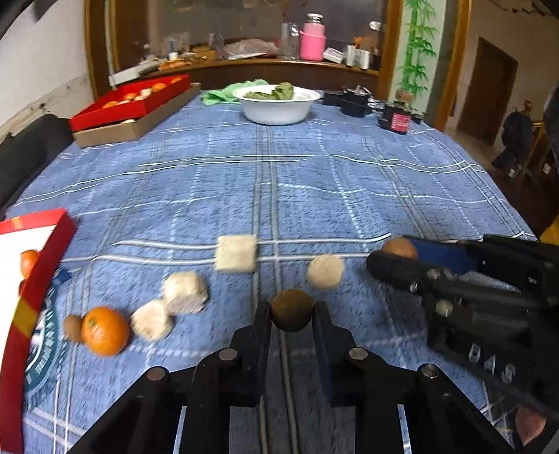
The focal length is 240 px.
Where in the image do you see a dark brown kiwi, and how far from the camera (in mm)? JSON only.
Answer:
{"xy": [292, 309], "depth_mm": 105}

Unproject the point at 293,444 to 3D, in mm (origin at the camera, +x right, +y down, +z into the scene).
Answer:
(6, 110, 83)

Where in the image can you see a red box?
(16,284)

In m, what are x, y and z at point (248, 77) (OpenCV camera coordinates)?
(-0.113, -0.534, 0.715)

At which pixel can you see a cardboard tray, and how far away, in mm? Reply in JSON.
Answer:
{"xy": [119, 132], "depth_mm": 353}

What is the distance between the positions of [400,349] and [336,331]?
70 millimetres

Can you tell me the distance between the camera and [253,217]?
20.6cm

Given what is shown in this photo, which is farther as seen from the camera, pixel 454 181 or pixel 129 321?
pixel 454 181

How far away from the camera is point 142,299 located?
0.145 m

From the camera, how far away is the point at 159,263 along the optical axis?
0.168 meters

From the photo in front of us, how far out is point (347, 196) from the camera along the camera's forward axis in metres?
0.235

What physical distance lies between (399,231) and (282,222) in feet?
0.355

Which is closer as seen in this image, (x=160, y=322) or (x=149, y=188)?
(x=160, y=322)

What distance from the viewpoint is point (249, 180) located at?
0.817 feet

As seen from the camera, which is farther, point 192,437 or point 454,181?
point 454,181

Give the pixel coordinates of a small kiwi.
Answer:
[72,328]

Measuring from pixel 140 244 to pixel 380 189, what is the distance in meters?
0.248

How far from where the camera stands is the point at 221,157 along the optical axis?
0.944ft

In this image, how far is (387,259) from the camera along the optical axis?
0.399 feet

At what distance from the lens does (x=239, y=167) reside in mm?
269

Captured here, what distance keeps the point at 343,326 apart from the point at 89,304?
19.2 centimetres
